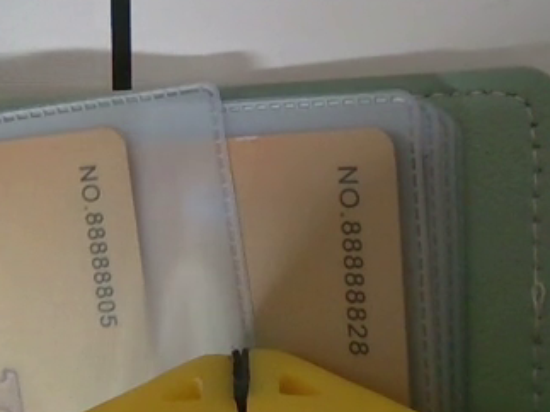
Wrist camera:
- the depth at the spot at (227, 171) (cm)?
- 9.3 centimetres
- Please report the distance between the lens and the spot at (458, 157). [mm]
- 85 millimetres
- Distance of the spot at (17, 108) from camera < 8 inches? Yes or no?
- yes
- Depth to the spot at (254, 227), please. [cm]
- 9.3 centimetres
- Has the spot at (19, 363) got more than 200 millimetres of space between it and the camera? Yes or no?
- no
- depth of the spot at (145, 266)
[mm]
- 98 millimetres
